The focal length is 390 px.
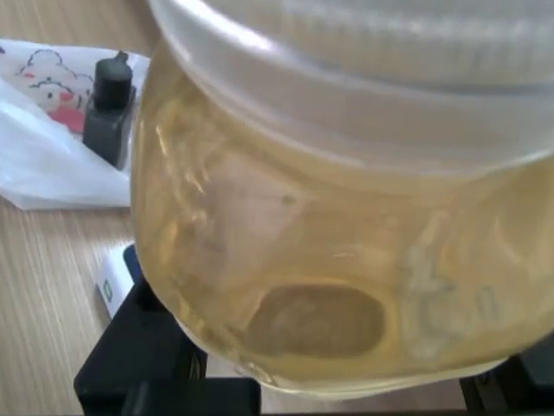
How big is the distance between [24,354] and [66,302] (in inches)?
1.97

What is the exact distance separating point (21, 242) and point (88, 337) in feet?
0.36

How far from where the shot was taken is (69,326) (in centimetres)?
33.2

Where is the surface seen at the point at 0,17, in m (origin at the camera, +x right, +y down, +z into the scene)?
(-0.365, -0.252, 0.517)

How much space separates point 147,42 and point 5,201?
0.35 meters

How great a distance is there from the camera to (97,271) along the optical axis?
1.214 ft

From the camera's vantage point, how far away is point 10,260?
345mm

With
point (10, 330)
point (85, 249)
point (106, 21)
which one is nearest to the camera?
point (10, 330)

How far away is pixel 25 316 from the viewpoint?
324mm

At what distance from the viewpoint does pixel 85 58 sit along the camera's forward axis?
43.3 centimetres

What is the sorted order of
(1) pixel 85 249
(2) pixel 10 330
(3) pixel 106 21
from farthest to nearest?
(3) pixel 106 21 → (1) pixel 85 249 → (2) pixel 10 330

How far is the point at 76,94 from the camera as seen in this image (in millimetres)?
455

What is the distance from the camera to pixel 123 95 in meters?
0.36

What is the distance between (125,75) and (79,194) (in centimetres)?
11.8

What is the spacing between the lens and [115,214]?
41.4cm

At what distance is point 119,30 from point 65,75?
213 millimetres

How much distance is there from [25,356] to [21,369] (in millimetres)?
10

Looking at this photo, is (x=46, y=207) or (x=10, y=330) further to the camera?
(x=46, y=207)

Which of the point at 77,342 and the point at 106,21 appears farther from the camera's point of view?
the point at 106,21

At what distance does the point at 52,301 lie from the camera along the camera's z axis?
0.34 meters

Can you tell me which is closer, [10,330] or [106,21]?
[10,330]

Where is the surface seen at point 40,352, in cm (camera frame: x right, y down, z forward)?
(-18.9, 11.6, 31.2)

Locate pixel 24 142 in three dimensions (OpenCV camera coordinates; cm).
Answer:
(-21.4, -5.6, 33.3)
